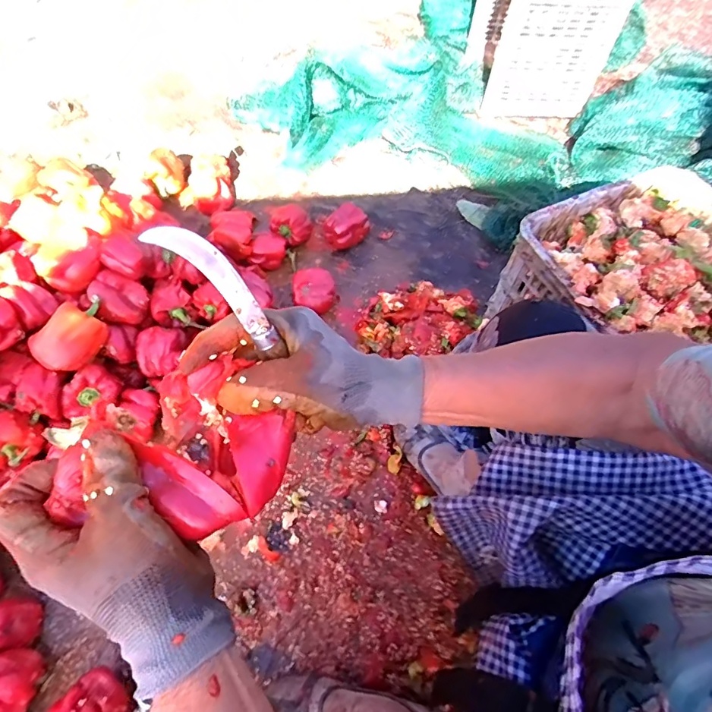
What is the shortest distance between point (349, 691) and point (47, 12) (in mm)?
1505

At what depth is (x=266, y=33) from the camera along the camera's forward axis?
1140 millimetres

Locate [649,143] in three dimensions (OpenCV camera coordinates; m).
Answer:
(0.463, -0.335, 0.718)

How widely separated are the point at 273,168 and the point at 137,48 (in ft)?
1.53

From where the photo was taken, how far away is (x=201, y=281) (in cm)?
80.7

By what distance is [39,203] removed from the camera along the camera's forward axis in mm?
738

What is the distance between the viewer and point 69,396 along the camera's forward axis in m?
0.69

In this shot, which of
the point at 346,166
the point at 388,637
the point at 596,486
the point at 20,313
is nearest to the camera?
the point at 596,486

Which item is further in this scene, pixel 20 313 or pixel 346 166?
pixel 346 166

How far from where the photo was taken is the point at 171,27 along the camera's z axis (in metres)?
1.13

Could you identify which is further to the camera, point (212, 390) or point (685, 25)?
point (685, 25)

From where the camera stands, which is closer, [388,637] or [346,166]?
[388,637]

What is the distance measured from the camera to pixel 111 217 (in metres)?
0.77

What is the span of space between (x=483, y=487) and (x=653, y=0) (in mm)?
812

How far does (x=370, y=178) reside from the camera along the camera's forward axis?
103.1 centimetres

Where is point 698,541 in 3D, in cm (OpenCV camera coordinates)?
(24.2, 13.1, 32.1)

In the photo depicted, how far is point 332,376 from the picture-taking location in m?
0.29

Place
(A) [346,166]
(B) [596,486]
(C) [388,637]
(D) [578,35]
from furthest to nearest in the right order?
(A) [346,166] → (D) [578,35] → (C) [388,637] → (B) [596,486]

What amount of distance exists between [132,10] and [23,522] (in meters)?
1.33

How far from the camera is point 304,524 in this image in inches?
27.49

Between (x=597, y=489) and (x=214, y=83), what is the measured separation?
46.24 inches

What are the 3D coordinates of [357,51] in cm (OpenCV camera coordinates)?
(0.4, -65.0, 97.1)

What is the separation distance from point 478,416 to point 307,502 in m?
0.47
